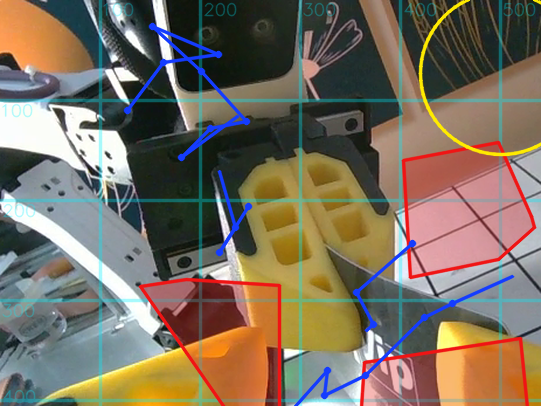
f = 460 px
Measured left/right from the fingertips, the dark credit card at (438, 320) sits eighteen millimetres to the right.
